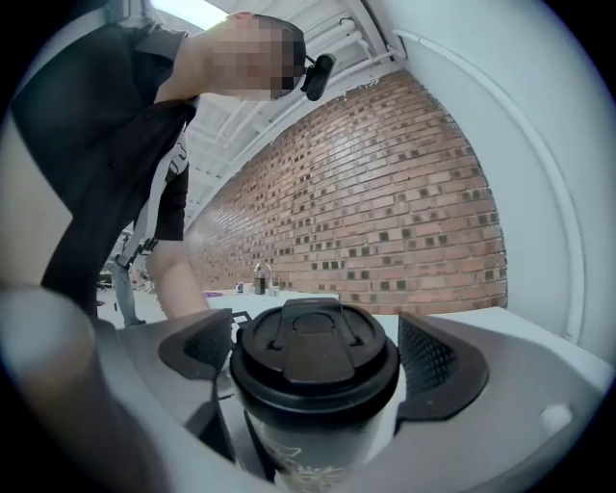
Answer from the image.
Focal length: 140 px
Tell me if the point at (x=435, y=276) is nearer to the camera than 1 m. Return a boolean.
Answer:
true
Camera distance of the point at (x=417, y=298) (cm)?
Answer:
around 55.0 cm
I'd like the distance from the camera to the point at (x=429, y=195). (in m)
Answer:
around 0.558 m
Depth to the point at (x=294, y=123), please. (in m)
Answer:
around 1.268 m
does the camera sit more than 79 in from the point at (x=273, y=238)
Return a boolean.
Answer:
false
